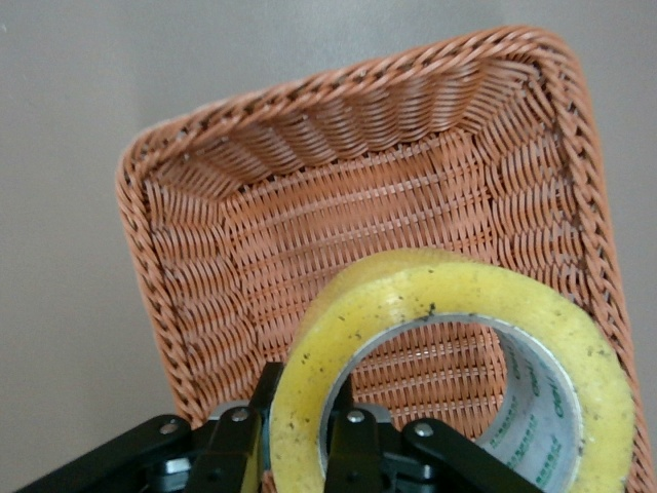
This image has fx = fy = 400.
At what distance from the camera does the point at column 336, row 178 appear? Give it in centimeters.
~25.9 cm
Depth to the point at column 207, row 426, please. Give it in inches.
~4.8 in
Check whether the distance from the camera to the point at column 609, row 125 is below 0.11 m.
No
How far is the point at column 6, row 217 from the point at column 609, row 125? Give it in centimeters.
~41.3 cm
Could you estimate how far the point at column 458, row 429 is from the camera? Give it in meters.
~0.271 m
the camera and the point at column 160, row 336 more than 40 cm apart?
No
